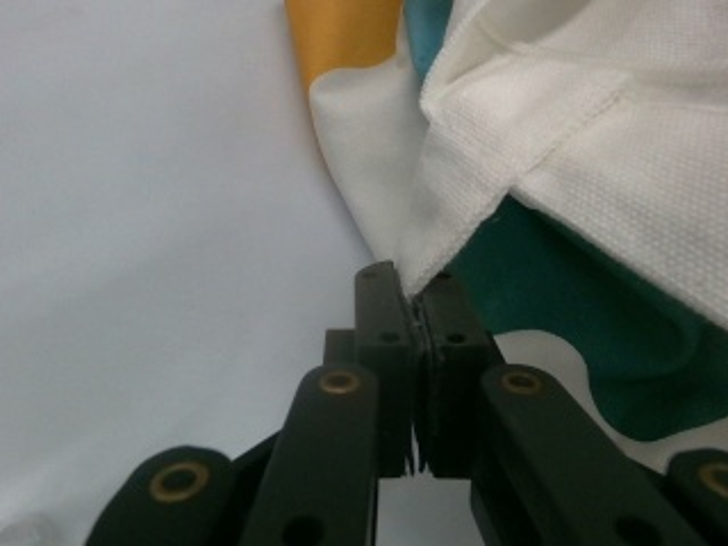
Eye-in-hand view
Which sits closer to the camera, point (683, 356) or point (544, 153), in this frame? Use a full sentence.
For point (683, 356) versus point (544, 153), closer to the camera is point (544, 153).

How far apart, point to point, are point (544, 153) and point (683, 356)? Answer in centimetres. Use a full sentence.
From point (544, 153) to point (683, 356) it is 11.9 centimeters.

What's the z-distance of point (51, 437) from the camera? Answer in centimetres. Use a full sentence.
The distance between the lens and point (51, 437) is 14.1 centimeters.

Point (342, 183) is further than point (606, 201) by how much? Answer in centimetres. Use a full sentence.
The additional distance from the camera to point (342, 183), beyond point (606, 201), is 10.0 centimeters.

